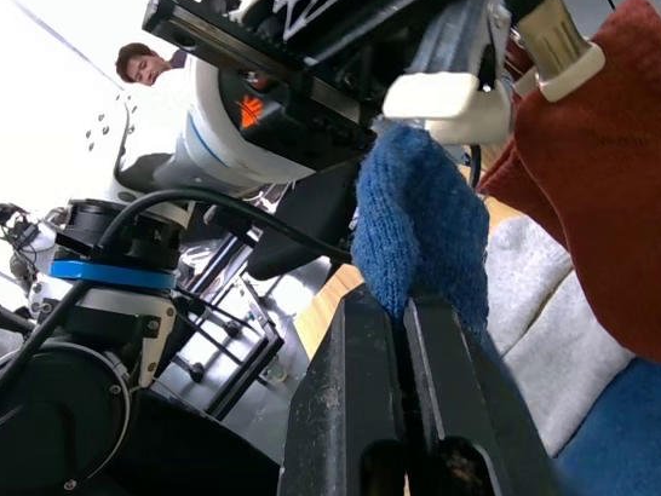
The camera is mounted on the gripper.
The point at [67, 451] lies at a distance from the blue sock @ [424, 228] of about 21 cm.
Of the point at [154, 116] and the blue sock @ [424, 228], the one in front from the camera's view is the blue sock @ [424, 228].
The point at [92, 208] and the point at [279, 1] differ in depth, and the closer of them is the point at [279, 1].
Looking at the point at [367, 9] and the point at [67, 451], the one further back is the point at [67, 451].
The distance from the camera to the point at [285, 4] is 14 cm.
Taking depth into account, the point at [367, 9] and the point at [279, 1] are 4 cm apart.
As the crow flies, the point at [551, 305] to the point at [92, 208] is 32 cm.
